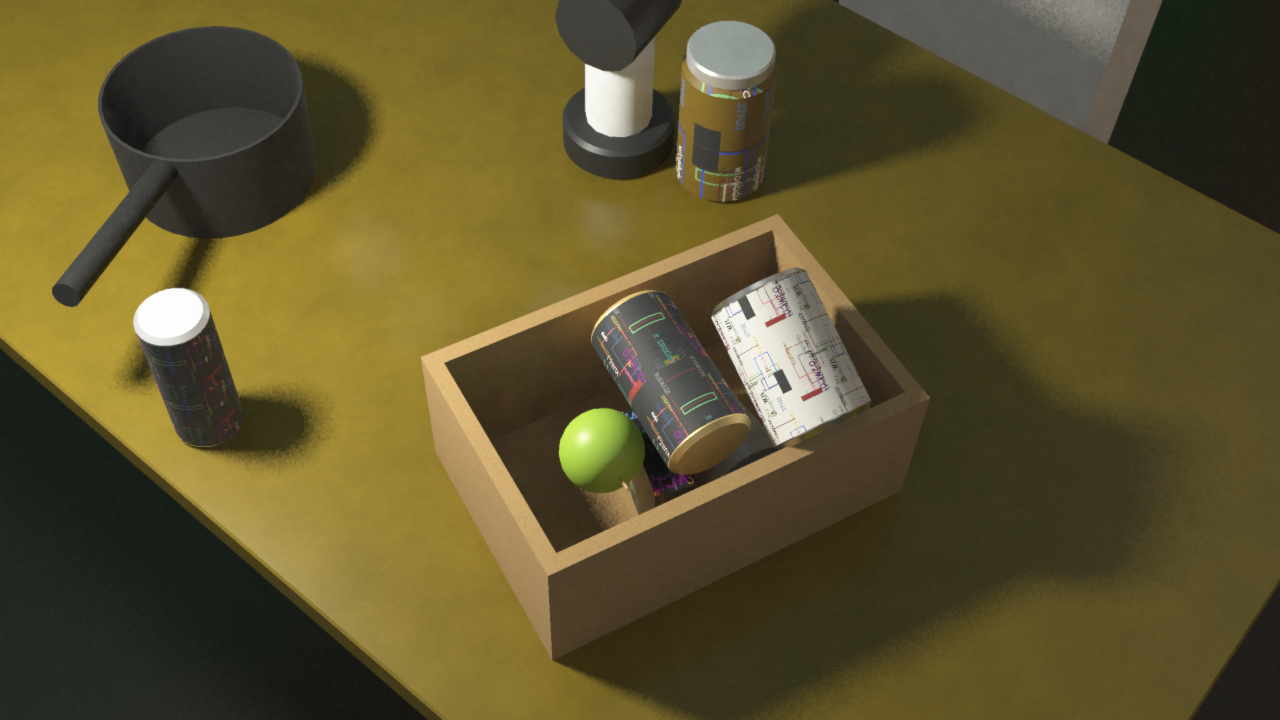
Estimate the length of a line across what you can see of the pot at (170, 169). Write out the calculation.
Physical size ≈ 17.3 cm
Endpoints: (124, 57), (199, 237)
Apparent size = sqrt((199 - 124)^2 + (237 - 57)^2) = 195 px
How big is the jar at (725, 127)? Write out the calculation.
Physical size ≈ 15.6 cm
Endpoints: (721, 200), (732, 21)
Apparent size = sqrt((732 - 721)^2 + (200 - 21)^2) = 179 px
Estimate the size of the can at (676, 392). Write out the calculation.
Physical size ≈ 13.3 cm
Endpoints: (618, 301), (720, 461)
Apparent size = sqrt((720 - 618)^2 + (461 - 301)^2) = 190 px
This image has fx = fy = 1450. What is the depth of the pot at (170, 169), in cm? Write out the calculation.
Depth = focal length * physical size / apparent size = 1450 * 17.3 / 195 = 128.6 cm
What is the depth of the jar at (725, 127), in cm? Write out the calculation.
Depth = focal length * physical size / apparent size = 1450 * 15.6 / 179 = 126.4 cm
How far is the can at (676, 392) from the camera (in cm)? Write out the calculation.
Depth = focal length * physical size / apparent size = 1450 * 13.3 / 190 = 101.5 cm
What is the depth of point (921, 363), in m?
1.188
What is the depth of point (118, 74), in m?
1.249
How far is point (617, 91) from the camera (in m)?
1.250
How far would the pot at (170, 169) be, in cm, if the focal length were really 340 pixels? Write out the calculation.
Depth = focal length * physical size / apparent size = 340 * 17.3 / 195 = 30.2 cm
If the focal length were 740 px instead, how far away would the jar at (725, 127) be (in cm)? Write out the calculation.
Depth = focal length * physical size / apparent size = 740 * 15.6 / 179 = 64.5 cm
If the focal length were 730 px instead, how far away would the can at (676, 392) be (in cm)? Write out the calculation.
Depth = focal length * physical size / apparent size = 730 * 13.3 / 190 = 51.1 cm
